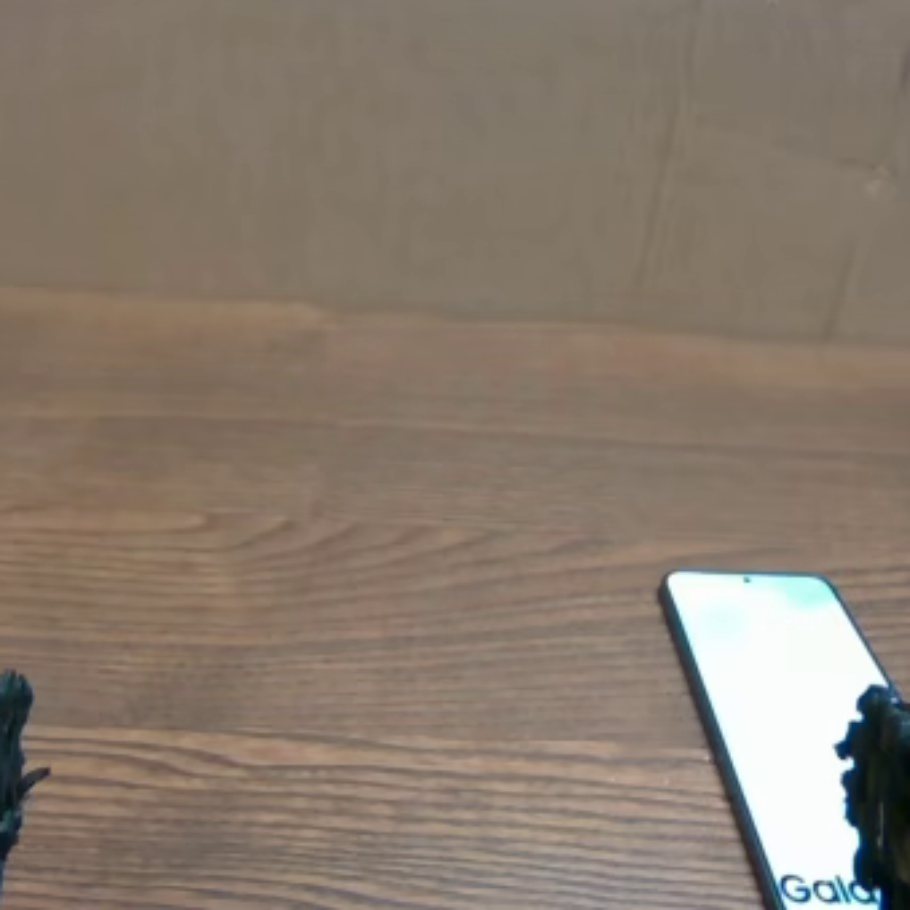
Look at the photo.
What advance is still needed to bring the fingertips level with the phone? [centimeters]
19.1 centimetres
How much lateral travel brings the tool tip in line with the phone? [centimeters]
Right: 12.9 centimetres
